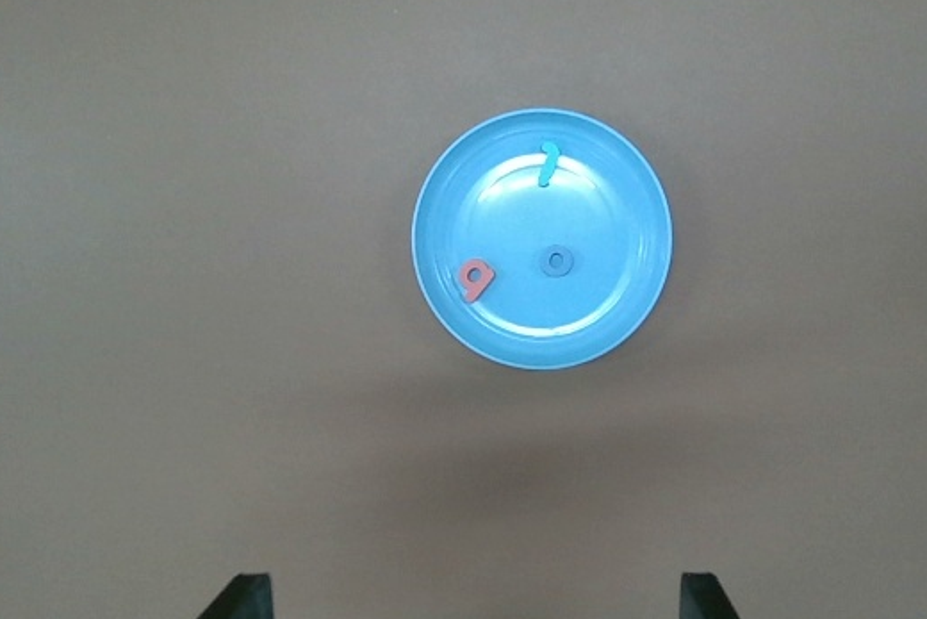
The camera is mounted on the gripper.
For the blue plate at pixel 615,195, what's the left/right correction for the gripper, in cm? Right: 8.1 centimeters.
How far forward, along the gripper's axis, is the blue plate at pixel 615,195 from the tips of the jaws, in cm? 38.2 centimeters.
